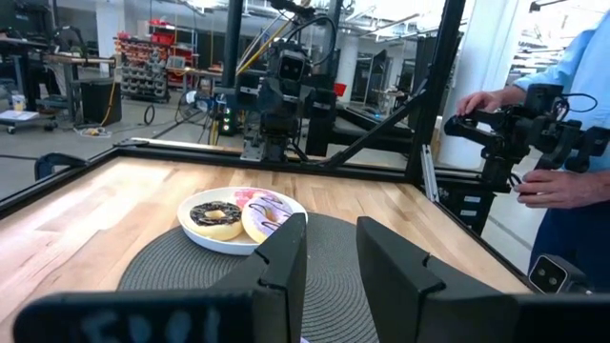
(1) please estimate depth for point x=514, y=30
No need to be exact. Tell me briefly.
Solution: I'd estimate 310 cm.
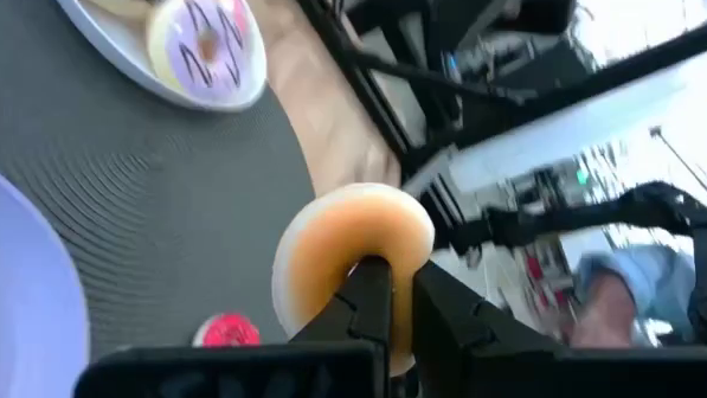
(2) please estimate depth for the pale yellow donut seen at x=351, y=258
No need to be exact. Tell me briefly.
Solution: I'd estimate 10 cm.
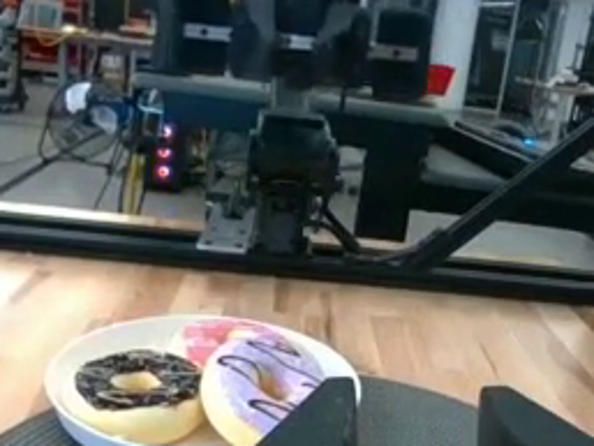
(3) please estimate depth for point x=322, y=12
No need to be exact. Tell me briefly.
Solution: I'd estimate 55 cm.
